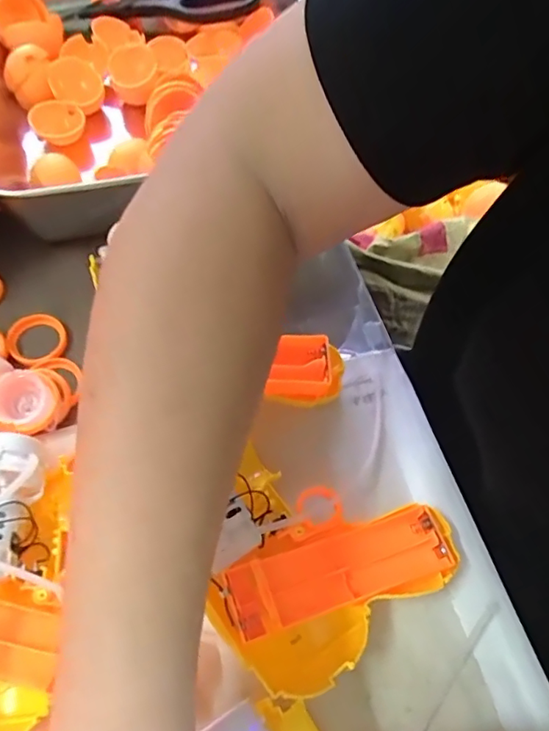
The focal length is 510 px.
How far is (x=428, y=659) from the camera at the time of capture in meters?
0.23

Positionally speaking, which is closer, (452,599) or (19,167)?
(452,599)

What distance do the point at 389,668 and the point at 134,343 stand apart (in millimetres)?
193

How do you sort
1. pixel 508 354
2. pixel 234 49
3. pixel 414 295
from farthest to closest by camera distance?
pixel 414 295
pixel 234 49
pixel 508 354

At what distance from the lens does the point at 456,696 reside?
0.728ft

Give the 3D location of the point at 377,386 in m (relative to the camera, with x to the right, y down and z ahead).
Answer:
(0.062, 0.015, 0.312)

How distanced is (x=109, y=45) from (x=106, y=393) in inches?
14.80

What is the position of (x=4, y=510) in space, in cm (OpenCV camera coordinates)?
(-12.4, 6.8, 22.8)

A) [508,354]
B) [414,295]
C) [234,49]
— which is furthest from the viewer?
[414,295]

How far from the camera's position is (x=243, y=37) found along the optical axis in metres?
0.47

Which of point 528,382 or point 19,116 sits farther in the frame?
point 19,116

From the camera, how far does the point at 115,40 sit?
440 millimetres

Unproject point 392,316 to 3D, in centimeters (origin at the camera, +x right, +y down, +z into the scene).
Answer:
(12.6, -4.7, 56.5)

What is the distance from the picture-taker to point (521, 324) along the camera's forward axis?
0.937 feet

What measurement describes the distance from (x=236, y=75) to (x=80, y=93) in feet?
0.91

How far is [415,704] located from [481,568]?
0.247ft

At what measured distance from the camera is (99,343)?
17.5cm

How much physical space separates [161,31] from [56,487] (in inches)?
15.91

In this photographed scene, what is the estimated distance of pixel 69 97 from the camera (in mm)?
425

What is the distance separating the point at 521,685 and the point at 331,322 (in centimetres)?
23.0

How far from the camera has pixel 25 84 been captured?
425mm

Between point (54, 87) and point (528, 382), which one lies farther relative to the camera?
point (54, 87)

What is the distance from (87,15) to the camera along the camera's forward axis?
49.0 centimetres
